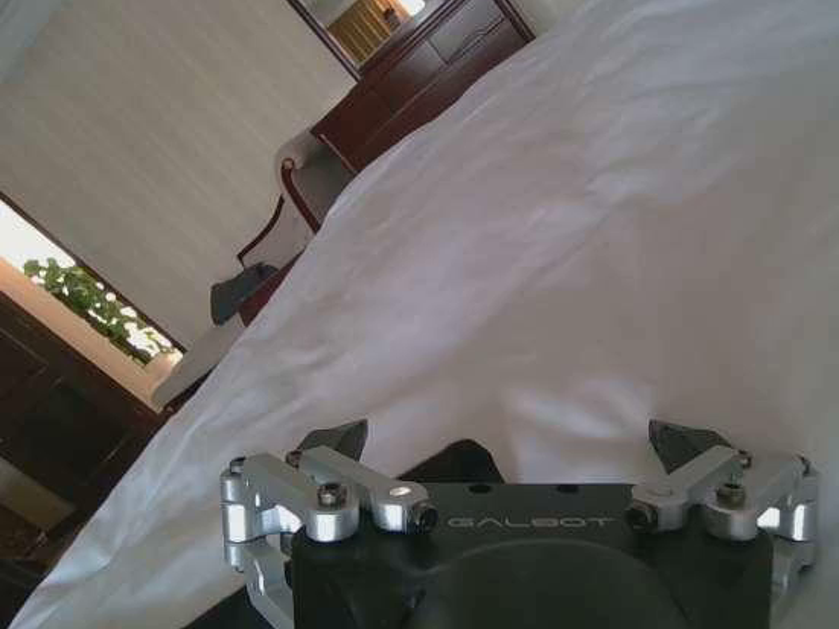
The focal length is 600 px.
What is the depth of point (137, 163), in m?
3.675
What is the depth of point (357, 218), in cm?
92.0
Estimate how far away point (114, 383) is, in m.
4.535
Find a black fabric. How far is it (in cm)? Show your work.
Position in the image: (232, 287)
Edge pixels: (210, 312), (259, 263)
Apparent size = sqrt((259 - 210)^2 + (312 - 263)^2) = 69 px
True size ≈ 43.1 cm
Depth = focal length * true size / apparent size = 600 * 43.1 / 69 = 374.8 cm
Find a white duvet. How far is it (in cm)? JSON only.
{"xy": [695, 213], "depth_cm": 27.7}
